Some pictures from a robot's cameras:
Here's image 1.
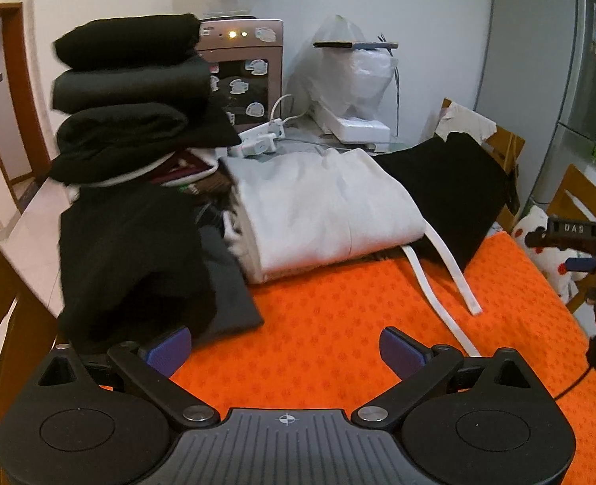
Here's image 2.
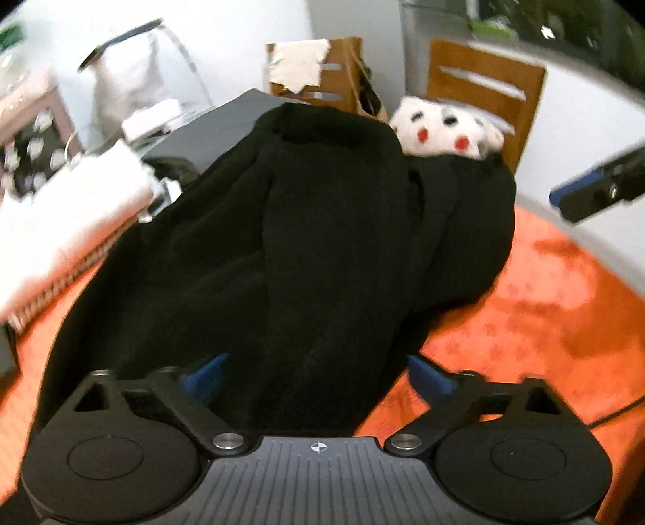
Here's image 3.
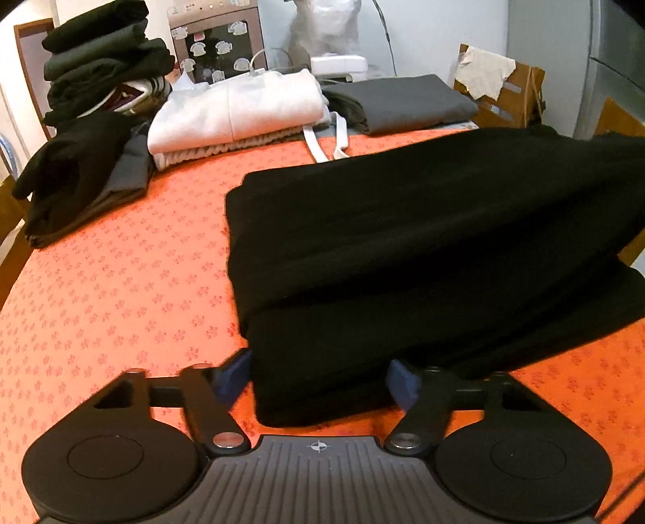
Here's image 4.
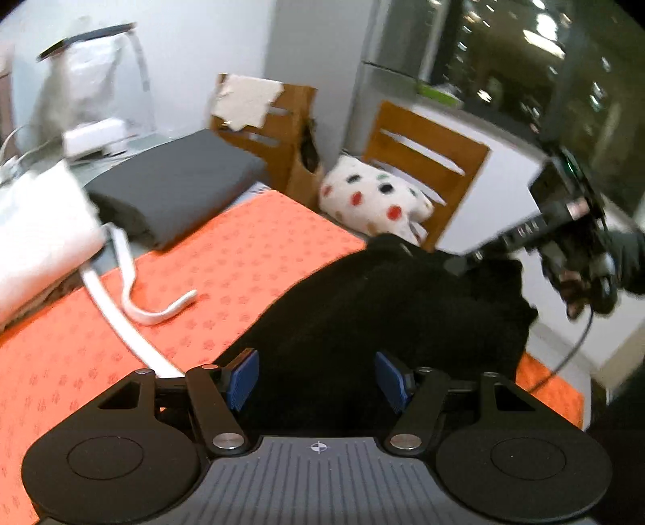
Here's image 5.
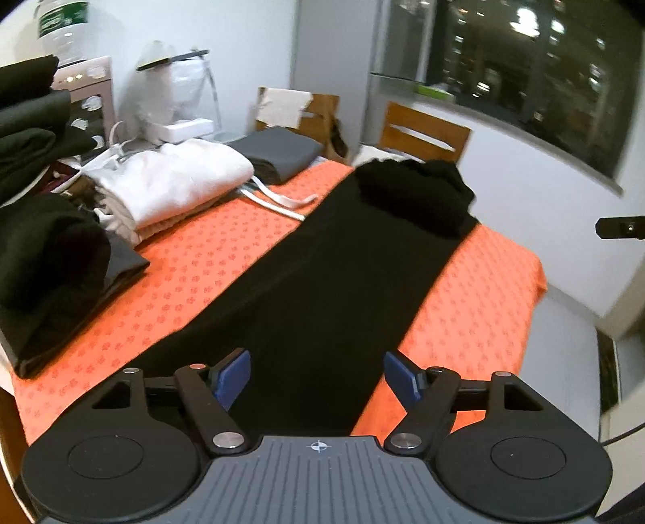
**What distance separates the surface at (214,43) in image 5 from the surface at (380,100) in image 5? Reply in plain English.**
Looks like 0.838 m.

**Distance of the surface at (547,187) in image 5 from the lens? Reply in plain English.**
About 1.367 m.

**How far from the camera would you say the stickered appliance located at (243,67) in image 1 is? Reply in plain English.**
The depth is 0.694 m.

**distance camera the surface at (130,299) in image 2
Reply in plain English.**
The camera is 0.211 m from the surface at (130,299) in image 2.

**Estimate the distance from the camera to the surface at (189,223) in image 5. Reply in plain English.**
That's 0.466 m.

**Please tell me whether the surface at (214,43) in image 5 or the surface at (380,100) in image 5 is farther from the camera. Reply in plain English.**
The surface at (380,100) in image 5 sits farther back.

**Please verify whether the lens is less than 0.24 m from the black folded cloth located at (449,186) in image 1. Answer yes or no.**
no

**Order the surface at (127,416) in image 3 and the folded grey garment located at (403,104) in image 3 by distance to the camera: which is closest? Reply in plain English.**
It's the surface at (127,416) in image 3.

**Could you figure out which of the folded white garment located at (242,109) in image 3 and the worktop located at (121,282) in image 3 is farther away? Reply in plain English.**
Probably the folded white garment.

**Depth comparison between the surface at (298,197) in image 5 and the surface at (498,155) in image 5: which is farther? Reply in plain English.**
That would be the surface at (498,155) in image 5.

